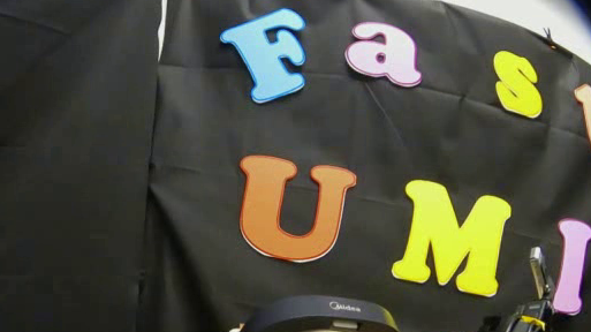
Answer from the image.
depth of pixel (x=43, y=149): 0.681 m
distance from camera to pixel (x=262, y=9): 1.112 m
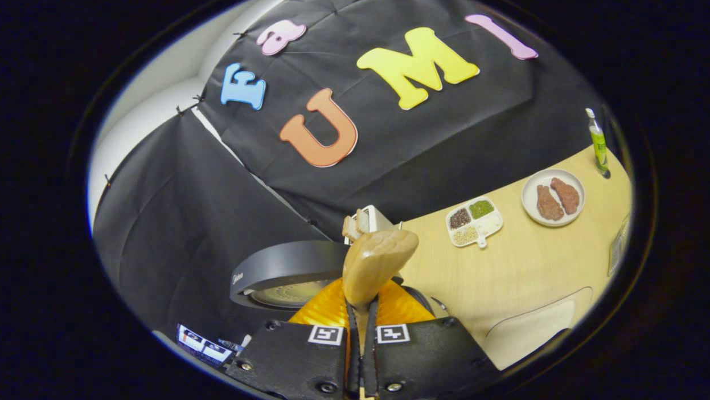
depth of the spoon at (x=377, y=262): 0.082 m
distance from camera to pixel (x=513, y=215): 0.362 m
